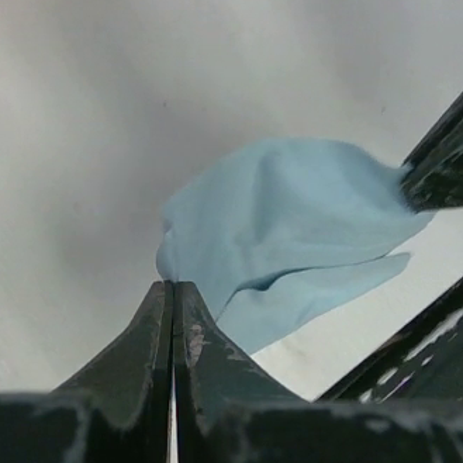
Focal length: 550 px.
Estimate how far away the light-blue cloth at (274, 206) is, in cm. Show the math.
Physical size ≈ 6.3 cm
Endpoints: (243, 149), (329, 309)
Size in pixels = sqrt((329 - 243)^2 + (309 - 149)^2) = 182 px
Distance from the camera = focal length * physical size / size in pixels = 550 * 6.3 / 182 = 19.0 cm
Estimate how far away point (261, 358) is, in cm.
28.0
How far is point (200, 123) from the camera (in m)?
0.29
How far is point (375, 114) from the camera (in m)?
0.31
